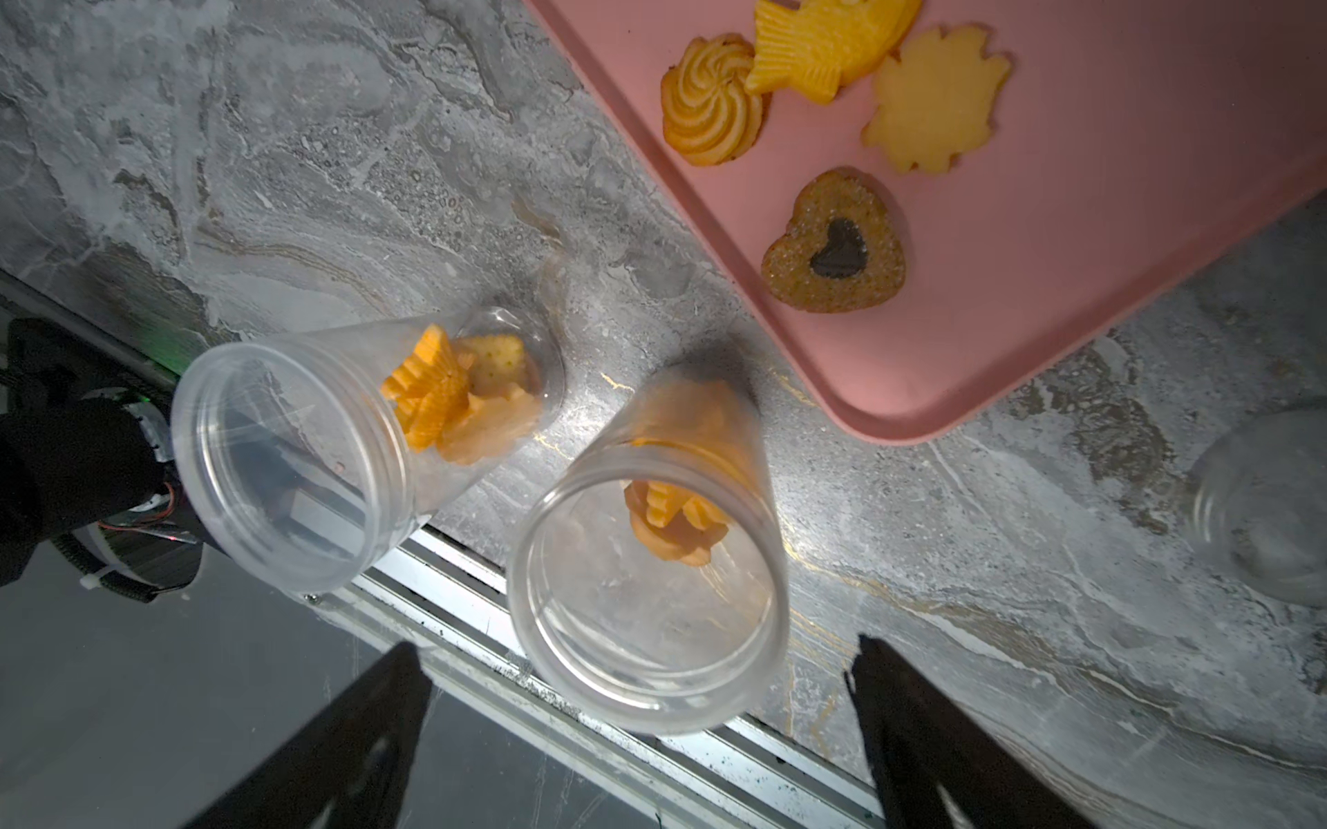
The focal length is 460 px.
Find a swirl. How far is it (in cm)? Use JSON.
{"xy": [712, 110], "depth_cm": 17.4}
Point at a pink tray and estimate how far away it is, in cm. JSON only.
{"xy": [1158, 142], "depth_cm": 16.0}
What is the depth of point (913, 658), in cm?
22.2
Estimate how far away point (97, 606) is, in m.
0.331
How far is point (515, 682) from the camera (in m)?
0.270
